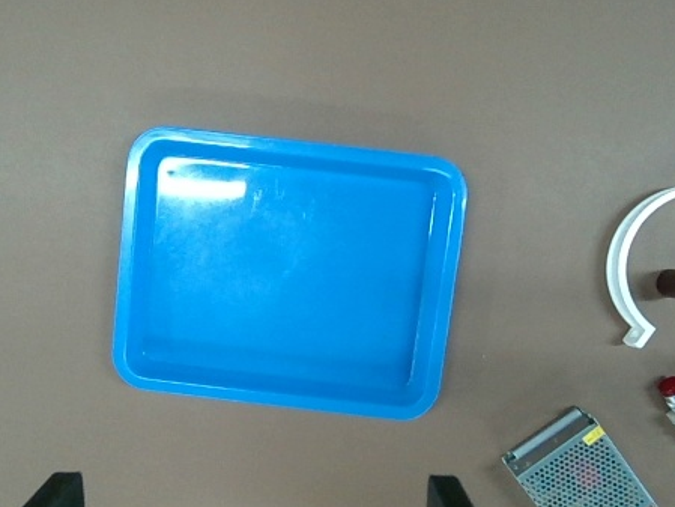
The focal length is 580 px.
Quick one: depth of the surface at 314,233? [mm]
It's about 604 mm away.

Depth reading at the surface at 544,202? [mm]
Close to 619 mm.

What is the distance between the camera and the surface at 296,273? [mm]
604 mm.

What's the depth to the surface at 417,83? [mm]
It's about 604 mm away.

If you stretched a string from the surface at 130,146 straight to the surface at 134,387, how long would it be? [mm]
That's roughly 247 mm.

Length of the straight line joining the surface at 417,83 and the surface at 502,360? [mm]
About 300 mm apart.

How far would I have to move to get from the surface at 544,202 to the surface at 296,273 in a straight line? [mm]
Estimated: 265 mm.

How far back from the lens is the surface at 130,146? [mm]
Close to 587 mm.

